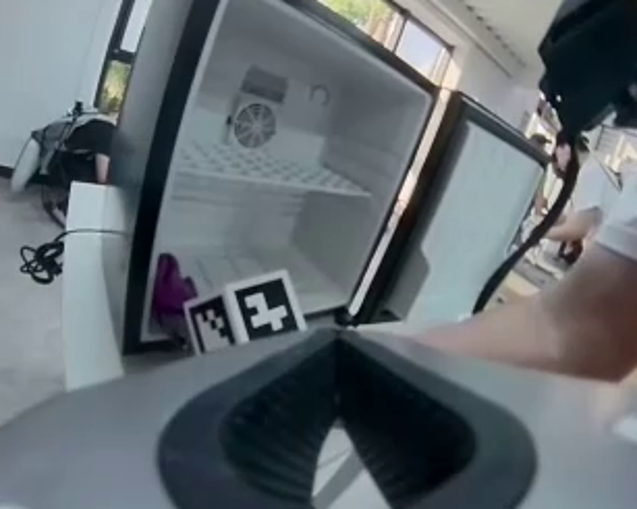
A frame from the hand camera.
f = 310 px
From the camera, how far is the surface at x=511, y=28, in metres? Approximately 2.452 metres.
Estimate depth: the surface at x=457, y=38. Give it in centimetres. Maybe 282.3 centimetres.
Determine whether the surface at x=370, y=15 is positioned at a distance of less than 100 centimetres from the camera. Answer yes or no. no
